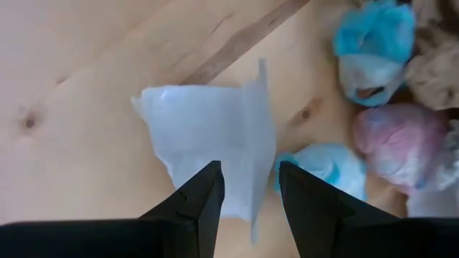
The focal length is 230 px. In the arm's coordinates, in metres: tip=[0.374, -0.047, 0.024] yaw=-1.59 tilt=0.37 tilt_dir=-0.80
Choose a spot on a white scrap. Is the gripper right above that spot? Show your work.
White scrap: pixel (209, 132)
Going straight down, the gripper lands at: (238, 162)
Gap right in the picture: about -0.017 m
Gap up in the picture: about 0.018 m
Picture right, in the arm's axes = (cos(yaw), sin(yaw)) = (cos(-1.59), sin(-1.59)) = (-0.019, -1.000)
Picture up, in the arm's axes = (-sin(yaw), cos(yaw)) = (1.000, -0.019)
Move = gap right * picture right + gap up * picture up = -0.017 * (-0.019, -1.000) + 0.018 * (1.000, -0.019) = (0.018, 0.017) m
Target = tip + move = (0.374, -0.047) + (0.018, 0.017) = (0.392, -0.030) m
Distance to move = sqrt(0.018^2 + 0.017^2) = 0.025 m
Lined up (within 0.02 m)? 0.025 >= 0.02, so no
